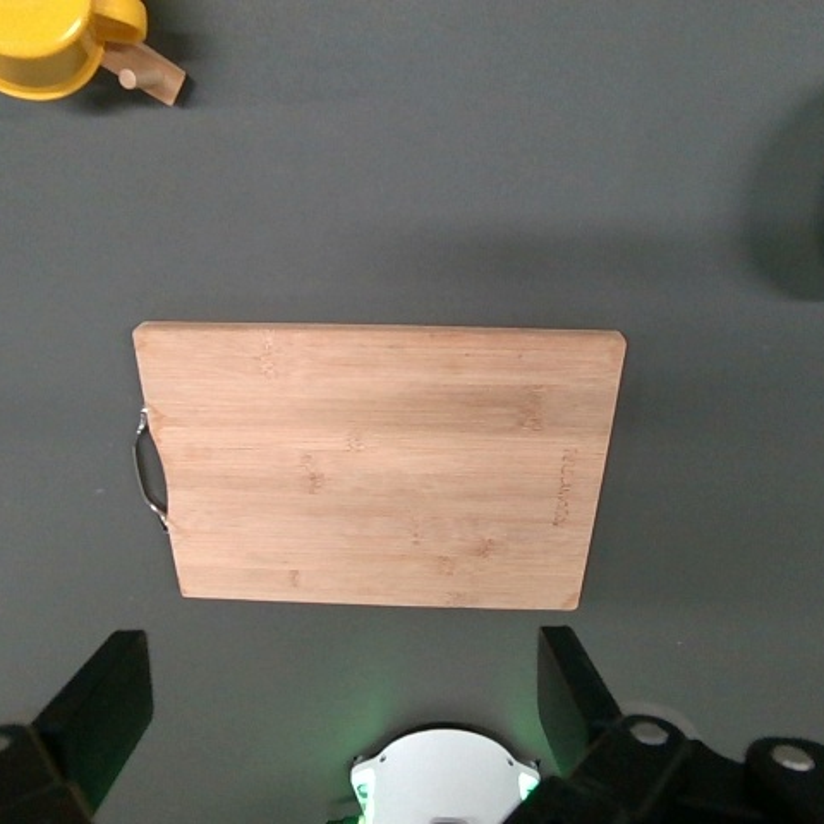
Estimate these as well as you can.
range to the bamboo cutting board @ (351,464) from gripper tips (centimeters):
33
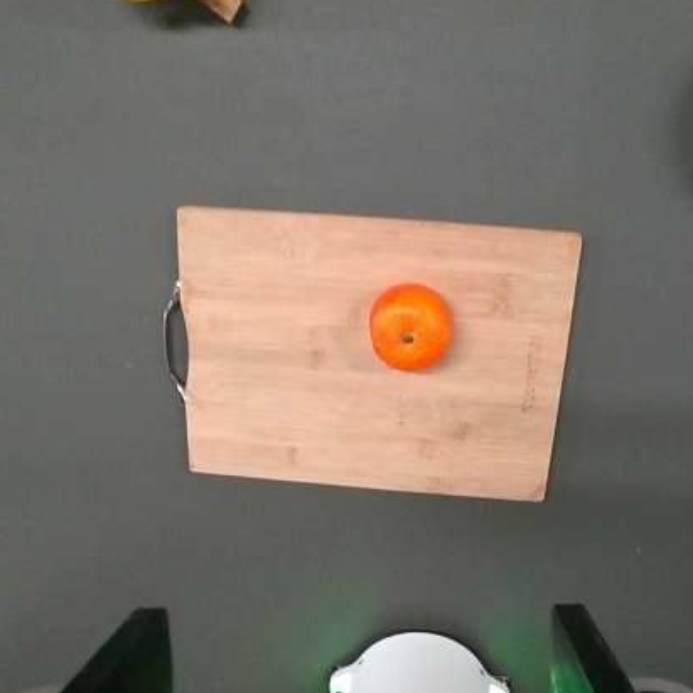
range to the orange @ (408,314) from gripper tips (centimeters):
36
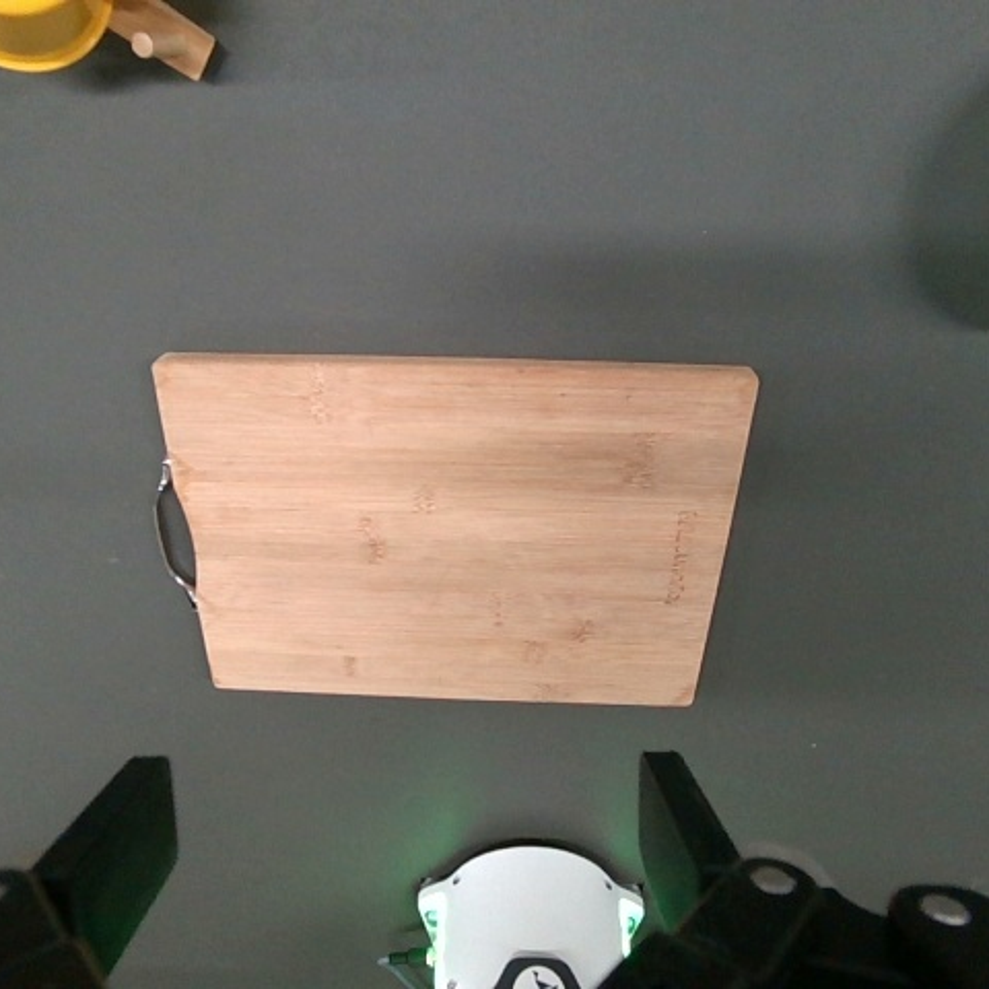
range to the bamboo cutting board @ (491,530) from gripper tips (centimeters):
32
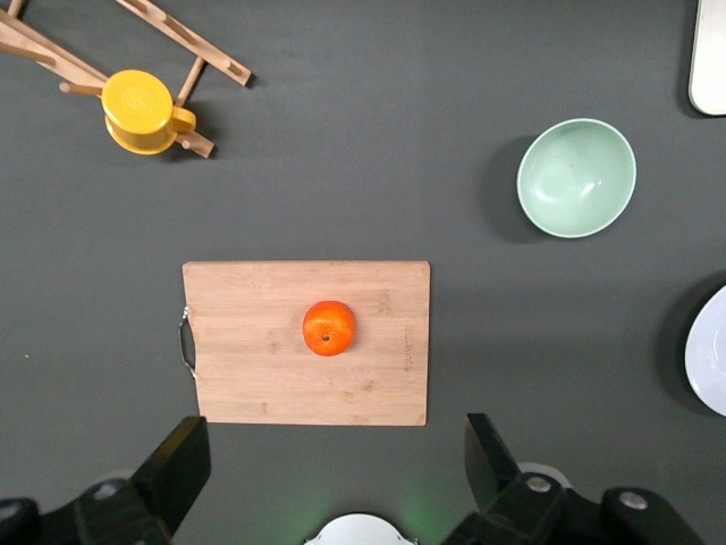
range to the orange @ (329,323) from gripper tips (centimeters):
38
